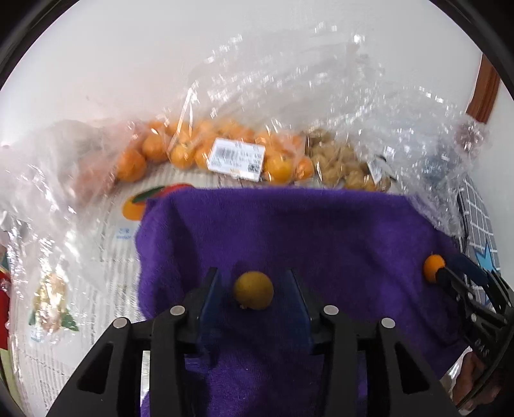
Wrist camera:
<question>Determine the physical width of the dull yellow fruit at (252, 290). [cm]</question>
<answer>Around 2.7 cm, I'd say.</answer>
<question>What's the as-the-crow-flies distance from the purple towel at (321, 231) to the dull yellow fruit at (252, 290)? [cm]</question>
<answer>roughly 9.4 cm</answer>
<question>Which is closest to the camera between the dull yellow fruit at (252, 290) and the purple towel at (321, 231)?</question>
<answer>The dull yellow fruit is nearer.</answer>
